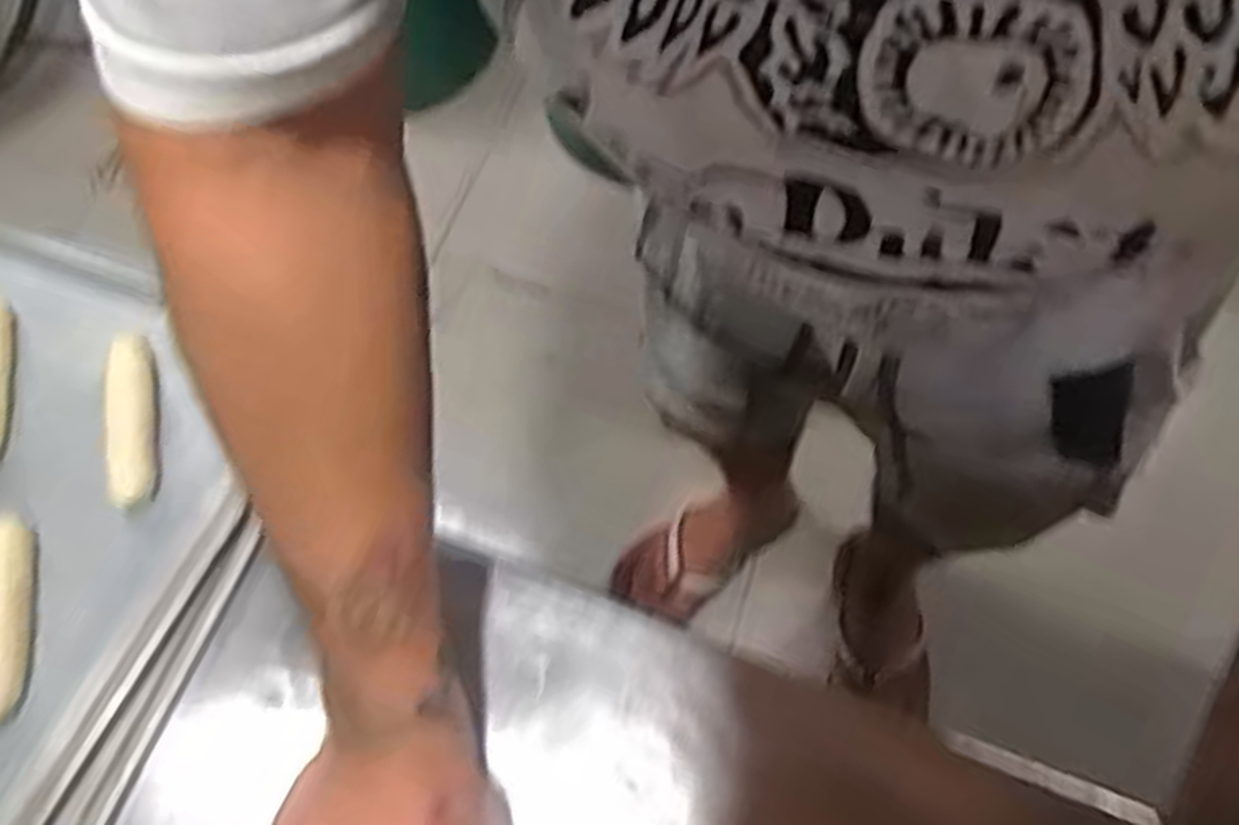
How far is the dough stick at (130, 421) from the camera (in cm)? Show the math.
Endpoints: (131, 333), (130, 510)
Real size ≈ 8.9 cm
Apparent size = √((131 - 130)² + (510 - 333)²) = 177 px
Focal length ≈ 1040 px
Distance = focal length × real size / apparent size = 1040 × 8.9 / 177 = 52.3 cm
